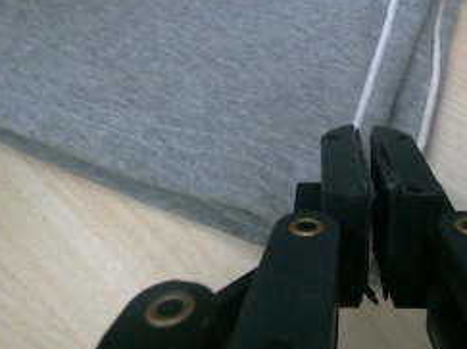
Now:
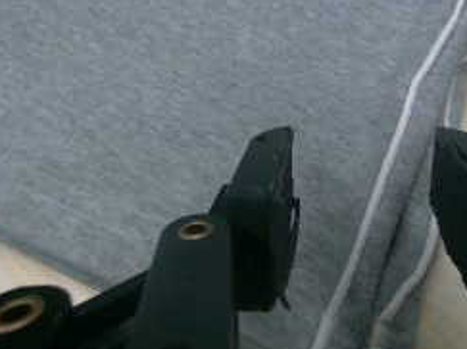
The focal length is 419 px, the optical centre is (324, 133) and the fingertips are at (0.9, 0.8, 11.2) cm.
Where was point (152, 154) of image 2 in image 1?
[167, 76]
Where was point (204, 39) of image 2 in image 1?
out of view
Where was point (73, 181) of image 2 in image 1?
[99, 101]
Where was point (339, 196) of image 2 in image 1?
[338, 101]
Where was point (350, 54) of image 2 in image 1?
out of view
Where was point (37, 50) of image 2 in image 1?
out of view
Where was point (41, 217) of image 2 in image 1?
[73, 131]
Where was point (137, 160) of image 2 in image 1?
[154, 82]
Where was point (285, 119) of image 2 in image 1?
[287, 40]
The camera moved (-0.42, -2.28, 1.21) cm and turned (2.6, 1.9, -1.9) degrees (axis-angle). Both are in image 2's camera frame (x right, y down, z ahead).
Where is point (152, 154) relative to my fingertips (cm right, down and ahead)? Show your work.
Same point in image 1: (167, 76)
Lens distortion: small
Without the rotation = (167, 76) rotated by (-2.6, -1.9, 1.9) degrees = (154, 89)
Parallax in y = 89 − 154 = -65 px
Pixels from centre = 89 − 133 = -44 px
Depth = (focal length × move down − pixels from centre × move ahead) / parallax = (419 × (-2.28) − (-44) × 1.21) / (-65) = (-955.32 − (-53.24)) / (-65) = -902.08 / (-65) = 13.9 cm
Right of the camera = (x − centre x) × depth / focal length = (152 − 324) × 13.9 / 419 = -5.7 cm
Down from the camera = (y − centre y) × depth / focal length = (154 − 133) × 13.9 / 419 = 0.7 cm
Offset = (right, down, depth) − fingertips = (-5.7, 0.7, 13.9) − (0.9, 0.8, 11.2) = (-6.6, -0.1, 2.7) cm
Is that point where the fingertips would close? no
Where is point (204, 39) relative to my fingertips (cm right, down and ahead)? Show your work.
Same point in image 1: out of view, so can't triangulate
Depth by eye ≈ 16.3 cm
Right of the camera = (x − centre x) × depth / focal length = (204 − 324) × 16.3 / 419 = -4.7 cm
Down from the camera = (y − centre y) × depth / focal length = (39 − 133) × 16.3 / 419 = -3.7 cm
Offset = (right, down, depth) − fingertips = (-4.7, -3.7, 16.3) − (0.9, 0.8, 11.2) = (-5.6, -4.5, 5.1) cm
Is that point where the fingertips would close? no
